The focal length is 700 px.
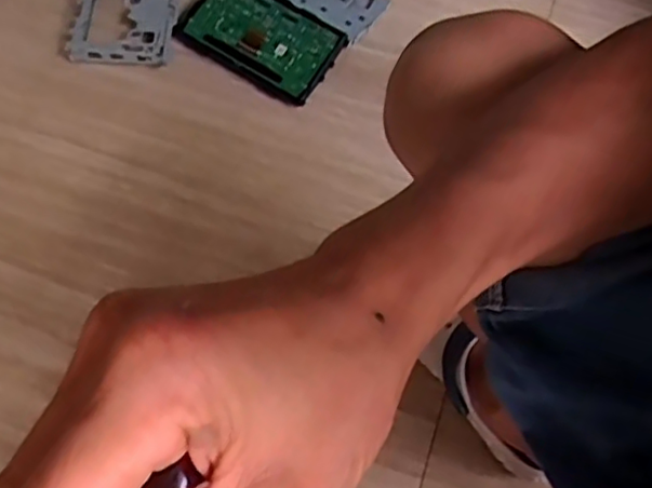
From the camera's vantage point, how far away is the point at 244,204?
2.637 feet

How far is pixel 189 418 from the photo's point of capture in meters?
0.16

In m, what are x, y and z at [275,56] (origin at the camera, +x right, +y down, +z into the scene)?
(-0.063, -0.234, 0.861)

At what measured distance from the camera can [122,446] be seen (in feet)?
0.50

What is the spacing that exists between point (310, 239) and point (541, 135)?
1.776ft

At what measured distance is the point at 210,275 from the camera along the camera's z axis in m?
0.78

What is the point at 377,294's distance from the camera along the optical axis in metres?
0.21

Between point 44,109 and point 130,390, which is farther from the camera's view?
point 44,109

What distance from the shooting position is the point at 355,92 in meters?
0.88

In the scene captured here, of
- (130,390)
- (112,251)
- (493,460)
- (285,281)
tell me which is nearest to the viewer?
(130,390)

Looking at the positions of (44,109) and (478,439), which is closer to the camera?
(478,439)

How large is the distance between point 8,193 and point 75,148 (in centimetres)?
9.4

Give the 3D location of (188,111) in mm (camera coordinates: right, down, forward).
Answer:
(-172, -166, 865)

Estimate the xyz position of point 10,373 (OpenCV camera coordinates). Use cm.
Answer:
(-32.7, 13.4, 72.0)

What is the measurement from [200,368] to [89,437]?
2.8cm

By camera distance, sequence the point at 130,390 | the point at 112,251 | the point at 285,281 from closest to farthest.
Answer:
1. the point at 130,390
2. the point at 285,281
3. the point at 112,251

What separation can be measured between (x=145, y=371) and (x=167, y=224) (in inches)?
26.24

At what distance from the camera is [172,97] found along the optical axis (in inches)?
34.06

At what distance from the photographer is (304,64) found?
0.85 meters

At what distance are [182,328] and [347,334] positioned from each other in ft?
0.17

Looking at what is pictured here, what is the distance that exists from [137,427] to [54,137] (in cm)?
76.1

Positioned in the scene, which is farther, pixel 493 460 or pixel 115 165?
pixel 115 165

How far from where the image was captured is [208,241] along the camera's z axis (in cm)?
78.7
